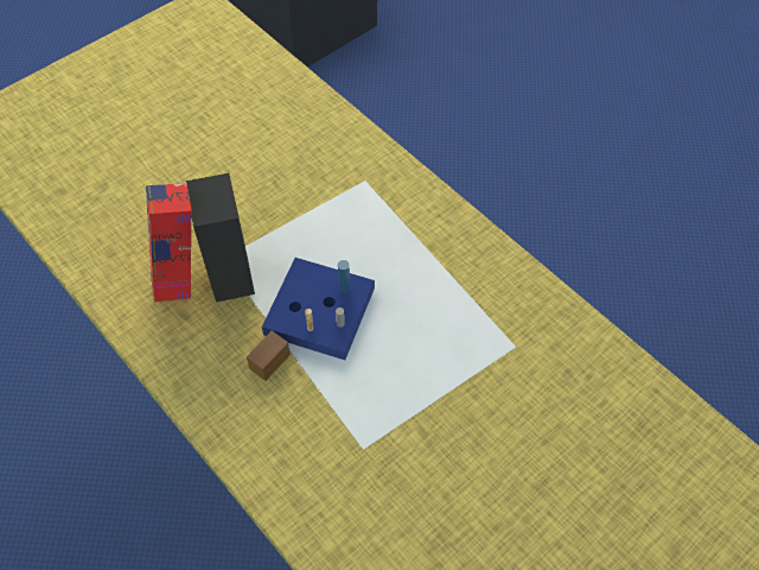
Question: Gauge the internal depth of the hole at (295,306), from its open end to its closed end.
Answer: about 1.3 cm

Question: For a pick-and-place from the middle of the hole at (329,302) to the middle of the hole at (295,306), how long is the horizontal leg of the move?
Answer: about 4.6 cm

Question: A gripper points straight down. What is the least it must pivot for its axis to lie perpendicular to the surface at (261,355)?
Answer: about 0 deg

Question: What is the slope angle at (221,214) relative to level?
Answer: about 1 deg

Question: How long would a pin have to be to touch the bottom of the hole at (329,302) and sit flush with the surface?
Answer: about 1.7 cm

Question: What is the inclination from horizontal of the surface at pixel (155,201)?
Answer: about 11 deg

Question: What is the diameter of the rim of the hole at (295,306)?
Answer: about 1.7 cm

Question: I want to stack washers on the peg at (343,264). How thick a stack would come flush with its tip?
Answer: about 5.8 cm

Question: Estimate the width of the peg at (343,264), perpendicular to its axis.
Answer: about 1.6 cm

